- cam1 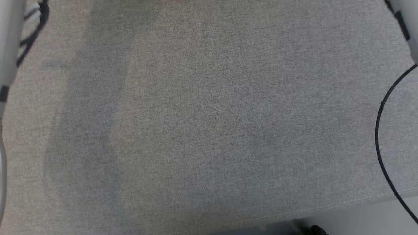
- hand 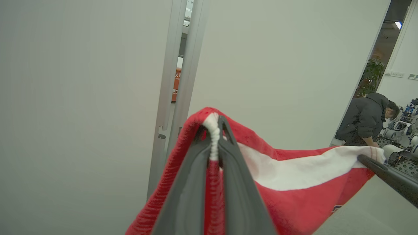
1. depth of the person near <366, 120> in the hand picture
About 1.789 m
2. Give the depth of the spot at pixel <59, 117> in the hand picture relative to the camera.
About 0.307 m
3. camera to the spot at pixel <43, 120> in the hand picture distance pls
About 0.295 m
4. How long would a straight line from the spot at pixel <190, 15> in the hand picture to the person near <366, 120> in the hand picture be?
About 2.377 m
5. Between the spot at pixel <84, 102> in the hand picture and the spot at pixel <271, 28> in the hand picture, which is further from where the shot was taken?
The spot at pixel <271, 28> in the hand picture
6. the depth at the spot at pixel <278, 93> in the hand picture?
About 0.579 m
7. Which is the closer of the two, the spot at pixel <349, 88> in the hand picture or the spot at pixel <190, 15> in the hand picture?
The spot at pixel <190, 15> in the hand picture
